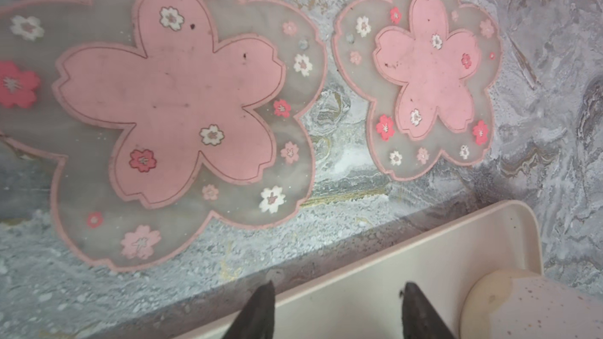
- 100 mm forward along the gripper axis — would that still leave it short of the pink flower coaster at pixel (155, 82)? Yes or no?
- no
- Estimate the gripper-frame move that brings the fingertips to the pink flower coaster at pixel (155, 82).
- left: 87 mm, up: 46 mm, forward: 74 mm
